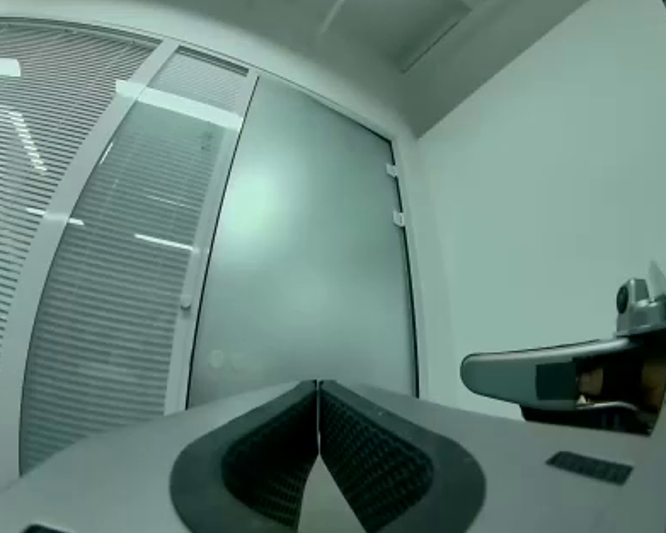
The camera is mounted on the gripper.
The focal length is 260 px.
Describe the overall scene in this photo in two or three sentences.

The view looks up from a gripper in an indoor room with pale walls and a greenish tint. A frosted glass panel stands in the middle, with glazed sections and horizontal blinds to its left. A grey and dark piece of equipment juts in from the right.

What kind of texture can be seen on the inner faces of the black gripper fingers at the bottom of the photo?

The inner faces have a bumpy, grid-like texture.

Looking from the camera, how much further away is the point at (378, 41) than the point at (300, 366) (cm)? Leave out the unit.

114

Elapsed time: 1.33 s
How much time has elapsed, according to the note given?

The elapsed time is 1.33 seconds.

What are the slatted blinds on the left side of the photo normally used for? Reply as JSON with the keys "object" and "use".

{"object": "blinds", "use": "controlling light and giving privacy"}

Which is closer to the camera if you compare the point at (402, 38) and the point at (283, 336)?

point at (283, 336)

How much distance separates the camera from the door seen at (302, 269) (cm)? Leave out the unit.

87

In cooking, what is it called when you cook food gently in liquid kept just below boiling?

Simmering

